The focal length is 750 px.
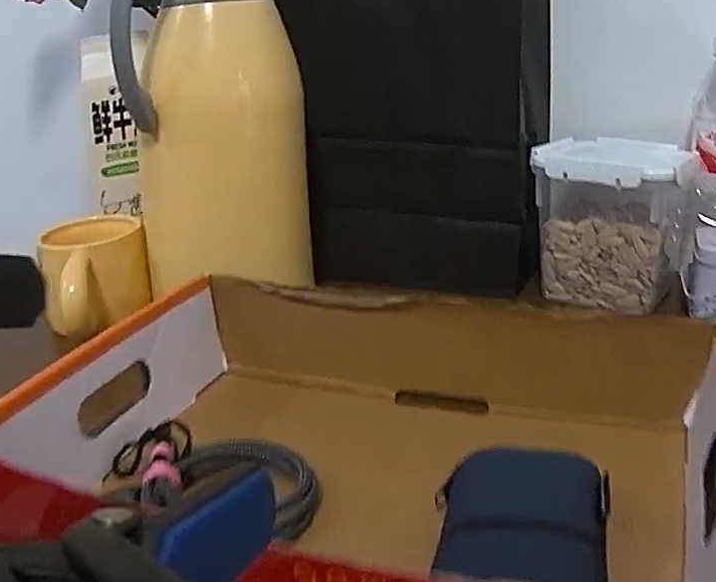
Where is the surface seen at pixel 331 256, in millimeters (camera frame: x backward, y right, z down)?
(-682, -24, -31)

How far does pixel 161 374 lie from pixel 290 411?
82 mm

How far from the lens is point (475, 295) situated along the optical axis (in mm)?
629

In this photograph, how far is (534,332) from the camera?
1.342ft

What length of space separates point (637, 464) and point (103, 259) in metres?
0.415

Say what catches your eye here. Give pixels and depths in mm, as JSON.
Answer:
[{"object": "dark blue pouch", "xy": [524, 515], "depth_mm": 289}]

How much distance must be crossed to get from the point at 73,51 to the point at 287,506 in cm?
75.2

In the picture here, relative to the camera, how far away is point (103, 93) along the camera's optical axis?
2.145 ft

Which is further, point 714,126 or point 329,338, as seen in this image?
point 714,126

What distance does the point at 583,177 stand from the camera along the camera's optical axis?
0.536 metres

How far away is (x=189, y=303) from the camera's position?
46.6 cm

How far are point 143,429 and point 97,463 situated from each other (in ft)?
0.142

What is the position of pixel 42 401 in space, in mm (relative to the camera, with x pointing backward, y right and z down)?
(-348, -160, 53)

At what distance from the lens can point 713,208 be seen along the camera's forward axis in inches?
22.66

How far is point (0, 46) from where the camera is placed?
944 millimetres

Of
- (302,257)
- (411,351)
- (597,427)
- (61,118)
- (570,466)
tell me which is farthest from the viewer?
(61,118)

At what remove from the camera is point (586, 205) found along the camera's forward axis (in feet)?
1.812

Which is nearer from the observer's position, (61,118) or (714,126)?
(714,126)
